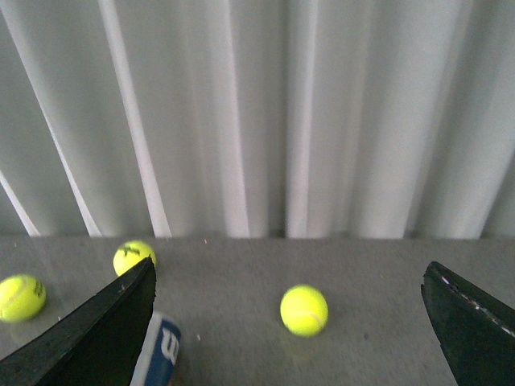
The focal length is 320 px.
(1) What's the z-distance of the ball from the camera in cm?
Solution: 44.0 cm
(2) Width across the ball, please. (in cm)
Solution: 6.8 cm
